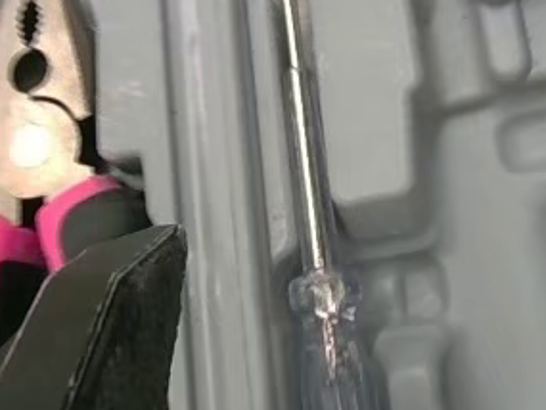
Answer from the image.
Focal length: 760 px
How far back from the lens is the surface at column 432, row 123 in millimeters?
142 mm
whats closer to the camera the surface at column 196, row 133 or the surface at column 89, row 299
the surface at column 89, row 299
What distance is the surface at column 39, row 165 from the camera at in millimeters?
157 mm
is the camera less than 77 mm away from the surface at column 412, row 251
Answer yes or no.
no
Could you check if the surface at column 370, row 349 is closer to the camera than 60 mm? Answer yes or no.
no
